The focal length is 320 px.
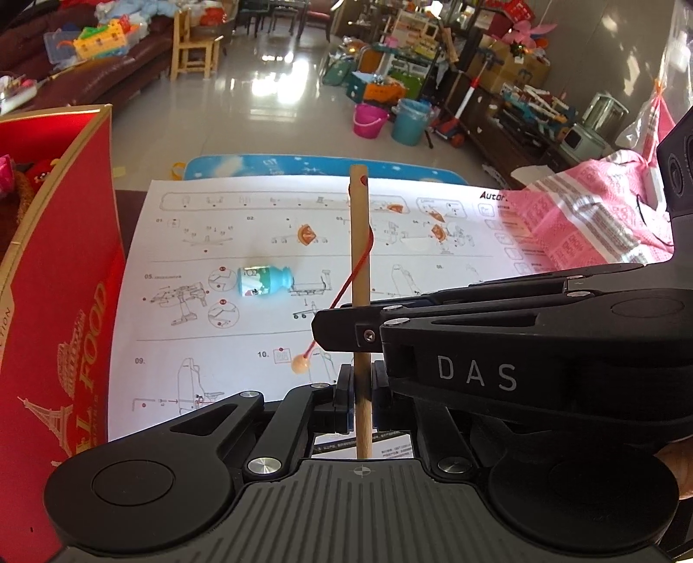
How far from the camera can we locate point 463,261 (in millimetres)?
508

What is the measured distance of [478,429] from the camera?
7.6cm

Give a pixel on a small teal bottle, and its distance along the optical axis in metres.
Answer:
(264, 282), 0.347 metres

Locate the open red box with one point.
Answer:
(65, 282)

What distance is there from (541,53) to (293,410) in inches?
102.15

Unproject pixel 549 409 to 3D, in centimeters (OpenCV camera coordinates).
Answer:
(3.5, 2.1, 5.0)

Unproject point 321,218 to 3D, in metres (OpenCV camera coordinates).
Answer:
(-0.057, -0.113, 0.474)

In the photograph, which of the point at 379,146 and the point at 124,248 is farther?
the point at 379,146

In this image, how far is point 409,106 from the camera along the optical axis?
5.590ft

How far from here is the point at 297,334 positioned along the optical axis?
35.0 cm

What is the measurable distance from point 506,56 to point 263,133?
1644 mm

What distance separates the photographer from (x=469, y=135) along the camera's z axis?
1939 millimetres

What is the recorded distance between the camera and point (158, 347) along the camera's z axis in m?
0.288

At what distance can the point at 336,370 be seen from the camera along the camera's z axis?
338mm

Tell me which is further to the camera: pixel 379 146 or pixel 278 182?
pixel 379 146

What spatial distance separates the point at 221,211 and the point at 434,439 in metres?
0.450

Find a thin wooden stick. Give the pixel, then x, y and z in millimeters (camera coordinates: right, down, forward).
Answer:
(361, 243), at (1, -22, 140)

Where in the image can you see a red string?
[361,264]

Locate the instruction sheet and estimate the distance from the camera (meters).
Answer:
(260,217), 0.443 meters

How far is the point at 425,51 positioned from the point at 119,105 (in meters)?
2.504

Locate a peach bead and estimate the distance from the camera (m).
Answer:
[300,364], 0.329 m

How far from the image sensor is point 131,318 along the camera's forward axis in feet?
0.964

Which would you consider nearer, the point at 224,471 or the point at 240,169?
the point at 224,471
